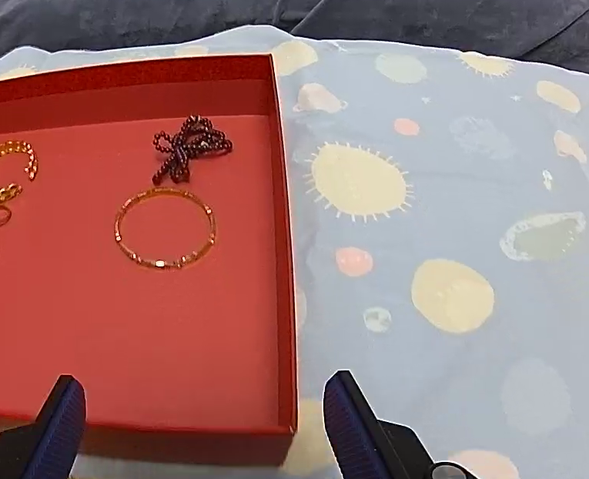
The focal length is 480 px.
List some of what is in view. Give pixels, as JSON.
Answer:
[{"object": "red tray", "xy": [279, 242]}, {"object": "thin gold bangle", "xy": [166, 229]}]

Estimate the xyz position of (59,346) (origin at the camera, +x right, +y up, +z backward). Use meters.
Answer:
(-0.113, -0.052, -0.207)

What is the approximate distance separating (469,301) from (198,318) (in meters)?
0.140

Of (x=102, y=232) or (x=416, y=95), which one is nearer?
(x=102, y=232)

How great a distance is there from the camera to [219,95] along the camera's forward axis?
316 millimetres

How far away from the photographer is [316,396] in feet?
0.664

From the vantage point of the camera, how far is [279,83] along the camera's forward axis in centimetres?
35.1

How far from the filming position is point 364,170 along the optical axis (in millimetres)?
299

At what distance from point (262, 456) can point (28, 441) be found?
4.19 inches

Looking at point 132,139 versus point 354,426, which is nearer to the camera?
point 354,426

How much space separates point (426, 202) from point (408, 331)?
9.2 centimetres

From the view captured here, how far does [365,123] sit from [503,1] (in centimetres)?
68.0

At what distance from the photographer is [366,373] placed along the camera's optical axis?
0.211m

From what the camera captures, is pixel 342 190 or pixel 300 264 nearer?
pixel 300 264

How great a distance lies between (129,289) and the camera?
232mm

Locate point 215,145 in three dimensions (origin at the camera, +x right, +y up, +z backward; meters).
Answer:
(-0.049, 0.060, -0.297)

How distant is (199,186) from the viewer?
283 mm

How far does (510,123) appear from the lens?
0.350m
